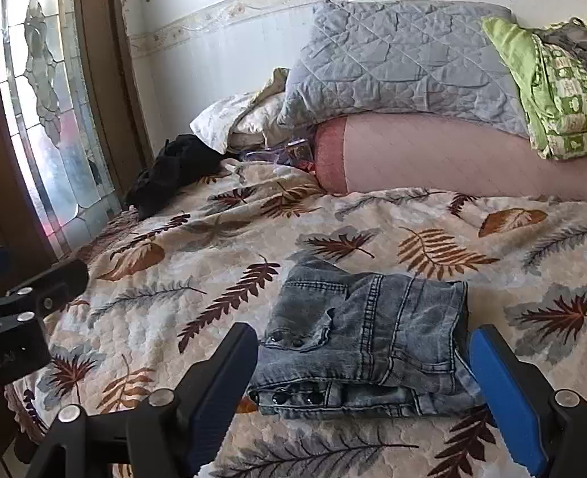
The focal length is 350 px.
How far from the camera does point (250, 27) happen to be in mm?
1041

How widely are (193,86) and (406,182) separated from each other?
961 millimetres

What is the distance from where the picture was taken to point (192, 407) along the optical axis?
3.27 inches

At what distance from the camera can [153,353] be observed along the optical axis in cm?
44.5

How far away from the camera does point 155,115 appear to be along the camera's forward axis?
1.39 metres

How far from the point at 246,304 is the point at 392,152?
478 millimetres

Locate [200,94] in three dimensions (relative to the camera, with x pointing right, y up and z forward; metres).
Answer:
(-0.385, 0.556, 1.267)

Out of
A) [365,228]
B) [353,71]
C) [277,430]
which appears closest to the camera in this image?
[277,430]

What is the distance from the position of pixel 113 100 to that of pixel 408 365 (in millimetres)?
1415

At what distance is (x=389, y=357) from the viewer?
0.32m

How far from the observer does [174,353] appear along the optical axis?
447mm

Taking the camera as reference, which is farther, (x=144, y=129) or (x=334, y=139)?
(x=144, y=129)

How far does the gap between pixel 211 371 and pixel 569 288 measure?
19.81 inches

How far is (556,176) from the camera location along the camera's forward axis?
0.58 metres

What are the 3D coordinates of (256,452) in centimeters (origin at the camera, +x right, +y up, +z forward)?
(-4.7, -21.3, 30.6)

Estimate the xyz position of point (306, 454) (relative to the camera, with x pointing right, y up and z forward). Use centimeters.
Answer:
(0.4, -20.9, 29.5)

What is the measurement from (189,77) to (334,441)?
1344 millimetres

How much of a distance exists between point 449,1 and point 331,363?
0.91m

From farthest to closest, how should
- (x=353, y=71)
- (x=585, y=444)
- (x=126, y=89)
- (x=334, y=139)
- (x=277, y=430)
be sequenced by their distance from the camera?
(x=126, y=89)
(x=334, y=139)
(x=353, y=71)
(x=277, y=430)
(x=585, y=444)

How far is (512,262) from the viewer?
18.33 inches

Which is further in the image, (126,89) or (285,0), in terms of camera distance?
(126,89)

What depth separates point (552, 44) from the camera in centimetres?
51.7

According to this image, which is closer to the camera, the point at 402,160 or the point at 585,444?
the point at 585,444
